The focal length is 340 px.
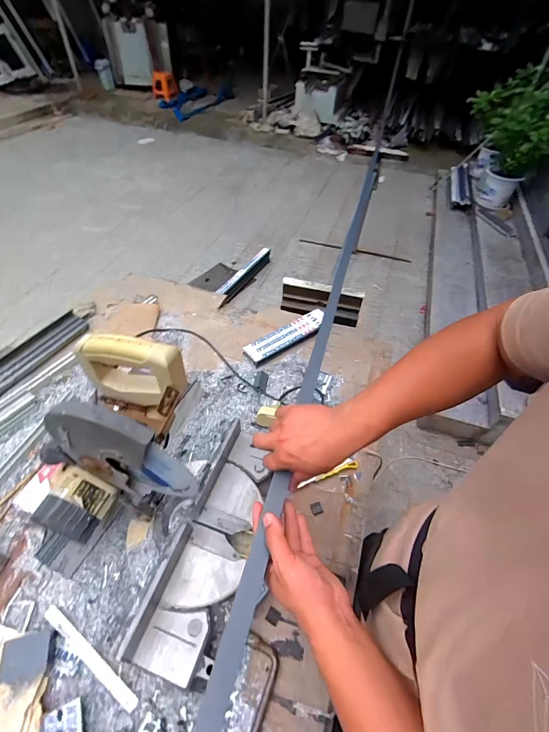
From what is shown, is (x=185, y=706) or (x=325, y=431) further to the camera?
(x=185, y=706)

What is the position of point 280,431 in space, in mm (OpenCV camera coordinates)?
(9, 95, 496)

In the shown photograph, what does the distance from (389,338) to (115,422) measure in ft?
6.753

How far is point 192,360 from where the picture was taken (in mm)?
1084

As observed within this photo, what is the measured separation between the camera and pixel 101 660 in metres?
0.624

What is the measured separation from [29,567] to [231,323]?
2.724 feet

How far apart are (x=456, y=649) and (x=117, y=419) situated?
1.405 feet

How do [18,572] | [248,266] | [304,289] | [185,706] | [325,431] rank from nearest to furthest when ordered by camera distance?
[325,431] < [185,706] < [18,572] < [304,289] < [248,266]

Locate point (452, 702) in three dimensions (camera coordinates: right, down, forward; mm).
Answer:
(141, 266, 271)

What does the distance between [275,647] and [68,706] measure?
1.165 ft

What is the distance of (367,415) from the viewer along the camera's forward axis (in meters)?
0.455

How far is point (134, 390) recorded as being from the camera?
1.745 feet

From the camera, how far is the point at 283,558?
416mm

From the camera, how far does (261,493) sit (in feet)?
2.516

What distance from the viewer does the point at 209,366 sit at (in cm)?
108.3

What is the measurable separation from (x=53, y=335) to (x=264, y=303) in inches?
59.79

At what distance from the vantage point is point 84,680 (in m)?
0.609

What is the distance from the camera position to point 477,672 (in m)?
0.259

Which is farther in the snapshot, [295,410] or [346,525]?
[346,525]

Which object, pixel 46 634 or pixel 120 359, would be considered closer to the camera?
pixel 120 359

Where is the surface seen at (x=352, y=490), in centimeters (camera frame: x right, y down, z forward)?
(19.6, 31.3, 85.9)

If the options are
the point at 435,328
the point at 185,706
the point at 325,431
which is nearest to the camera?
the point at 325,431

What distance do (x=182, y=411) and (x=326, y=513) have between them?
1.501 feet
